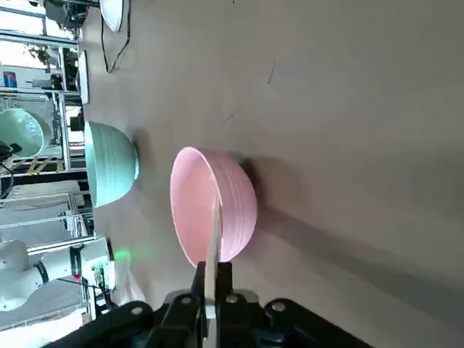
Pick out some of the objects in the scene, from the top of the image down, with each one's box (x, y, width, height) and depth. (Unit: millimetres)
mint green bowl: [84, 121, 55, 86], 578 mm
pink bowl: [170, 147, 87, 120], 315 mm

